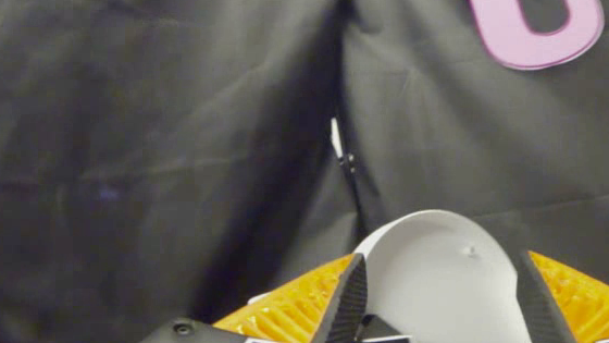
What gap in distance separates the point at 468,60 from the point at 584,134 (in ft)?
0.944

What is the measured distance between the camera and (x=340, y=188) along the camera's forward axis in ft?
2.386

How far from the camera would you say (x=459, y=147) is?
2.098 ft

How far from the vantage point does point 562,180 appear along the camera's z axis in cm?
51.7

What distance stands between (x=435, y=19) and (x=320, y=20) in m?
0.254

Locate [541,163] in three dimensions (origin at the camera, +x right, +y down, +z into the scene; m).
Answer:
(0.421, -0.005, 0.541)

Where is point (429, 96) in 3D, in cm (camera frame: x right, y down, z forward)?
(24.9, -17.5, 67.3)

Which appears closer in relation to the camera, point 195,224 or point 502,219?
point 195,224

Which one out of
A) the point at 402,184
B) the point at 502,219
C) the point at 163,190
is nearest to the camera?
the point at 163,190

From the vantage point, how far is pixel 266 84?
0.629 meters

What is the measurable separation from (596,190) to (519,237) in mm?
182

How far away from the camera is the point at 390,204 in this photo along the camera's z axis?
0.716 metres

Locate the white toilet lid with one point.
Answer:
[438,302]

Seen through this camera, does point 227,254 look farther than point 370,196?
No

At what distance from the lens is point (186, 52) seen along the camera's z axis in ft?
1.814

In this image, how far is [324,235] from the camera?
670mm

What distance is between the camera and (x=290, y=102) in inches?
26.13

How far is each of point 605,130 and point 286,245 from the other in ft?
2.038
